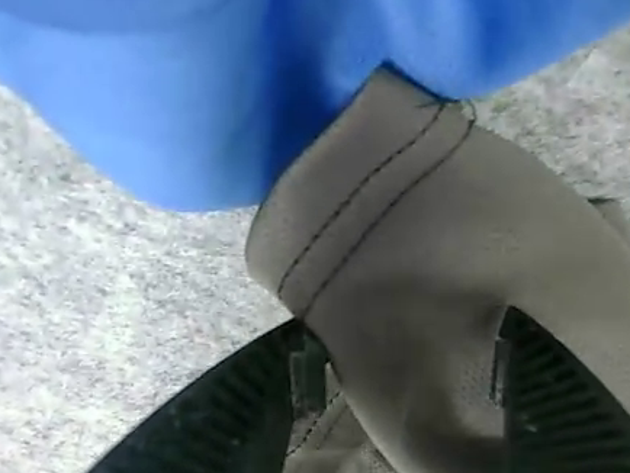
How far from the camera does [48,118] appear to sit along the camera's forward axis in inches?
3.84

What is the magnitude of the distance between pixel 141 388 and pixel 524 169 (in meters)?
0.12

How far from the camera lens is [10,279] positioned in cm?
15.9

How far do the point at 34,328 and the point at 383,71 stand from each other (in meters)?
0.11

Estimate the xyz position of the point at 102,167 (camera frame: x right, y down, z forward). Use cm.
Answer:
(-3.1, -1.0, 9.9)

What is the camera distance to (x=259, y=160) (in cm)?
10.8

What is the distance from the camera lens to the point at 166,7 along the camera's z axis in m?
0.07

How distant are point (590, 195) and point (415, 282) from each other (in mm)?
43

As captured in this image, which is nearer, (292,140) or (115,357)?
(292,140)

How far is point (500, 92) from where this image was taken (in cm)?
11.9

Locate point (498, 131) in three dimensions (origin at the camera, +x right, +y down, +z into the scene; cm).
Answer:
(3.5, -2.0, 12.3)

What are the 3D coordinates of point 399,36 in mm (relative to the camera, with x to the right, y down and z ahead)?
(13, -31, 101)

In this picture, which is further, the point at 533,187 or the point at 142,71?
the point at 533,187

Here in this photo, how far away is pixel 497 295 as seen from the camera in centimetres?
12.6

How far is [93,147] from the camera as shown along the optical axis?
0.09m

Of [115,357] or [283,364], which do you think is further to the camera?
[115,357]

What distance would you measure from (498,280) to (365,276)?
0.085 ft

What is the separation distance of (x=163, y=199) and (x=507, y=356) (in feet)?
0.20

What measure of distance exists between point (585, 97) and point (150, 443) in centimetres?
9.5

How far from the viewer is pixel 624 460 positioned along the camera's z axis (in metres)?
0.08

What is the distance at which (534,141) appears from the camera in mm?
125

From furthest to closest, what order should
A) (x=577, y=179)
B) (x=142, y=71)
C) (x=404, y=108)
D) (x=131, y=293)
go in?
(x=131, y=293), (x=577, y=179), (x=404, y=108), (x=142, y=71)

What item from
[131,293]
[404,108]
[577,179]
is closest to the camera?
[404,108]
